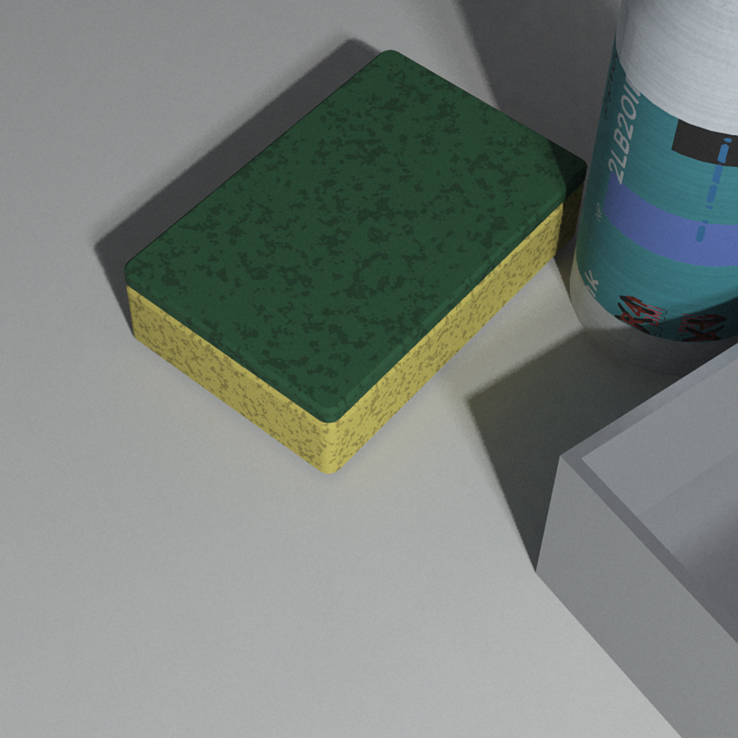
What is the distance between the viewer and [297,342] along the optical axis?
0.404 meters

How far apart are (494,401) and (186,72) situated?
5.95 inches

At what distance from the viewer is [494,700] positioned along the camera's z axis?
380 millimetres

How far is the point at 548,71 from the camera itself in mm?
505

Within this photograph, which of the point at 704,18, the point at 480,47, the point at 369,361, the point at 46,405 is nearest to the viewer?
the point at 704,18

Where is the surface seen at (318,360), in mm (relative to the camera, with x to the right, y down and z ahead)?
(-12, -2, 401)

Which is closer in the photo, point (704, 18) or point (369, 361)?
point (704, 18)

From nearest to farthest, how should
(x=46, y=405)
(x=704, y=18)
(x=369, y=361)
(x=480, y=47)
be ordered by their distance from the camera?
(x=704, y=18)
(x=369, y=361)
(x=46, y=405)
(x=480, y=47)

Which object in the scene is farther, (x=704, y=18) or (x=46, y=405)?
(x=46, y=405)

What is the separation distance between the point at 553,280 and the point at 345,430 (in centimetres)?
8.7

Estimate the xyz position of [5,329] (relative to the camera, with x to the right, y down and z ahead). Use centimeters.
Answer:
(-9.8, -1.1, 44.2)

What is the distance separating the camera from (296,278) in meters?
0.416

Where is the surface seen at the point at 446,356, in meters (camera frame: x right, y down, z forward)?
(0.020, -0.003, 0.433)

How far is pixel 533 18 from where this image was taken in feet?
1.705

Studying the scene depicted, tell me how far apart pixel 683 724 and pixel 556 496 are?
60mm

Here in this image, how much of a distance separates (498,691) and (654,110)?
139 mm

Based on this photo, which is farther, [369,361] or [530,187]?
[530,187]

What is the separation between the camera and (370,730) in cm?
37.5

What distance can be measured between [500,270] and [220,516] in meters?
0.098

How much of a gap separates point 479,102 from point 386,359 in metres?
0.093

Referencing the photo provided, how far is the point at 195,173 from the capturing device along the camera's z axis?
1.565ft

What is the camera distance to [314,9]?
1.706 ft

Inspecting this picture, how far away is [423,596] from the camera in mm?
396
